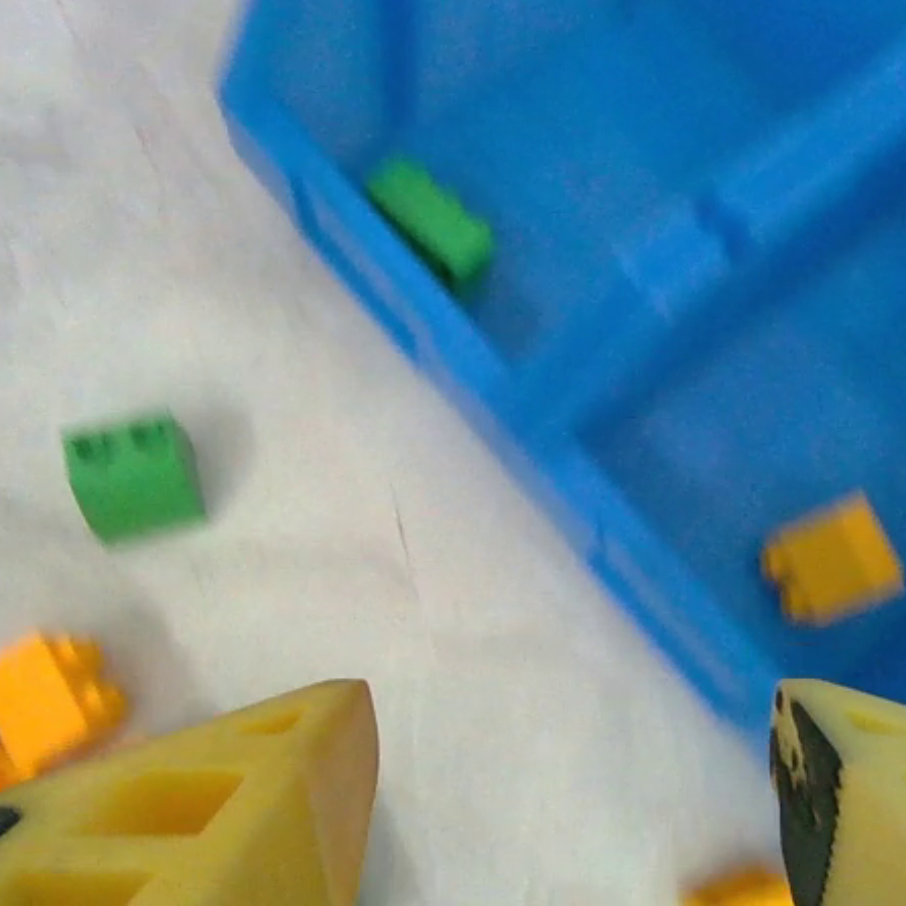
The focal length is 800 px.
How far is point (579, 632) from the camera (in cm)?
28.1
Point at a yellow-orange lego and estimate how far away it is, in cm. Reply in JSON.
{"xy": [829, 561], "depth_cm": 27.5}
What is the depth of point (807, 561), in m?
0.279
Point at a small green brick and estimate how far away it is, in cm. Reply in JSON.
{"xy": [135, 484], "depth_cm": 24.6}
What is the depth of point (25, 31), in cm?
31.9
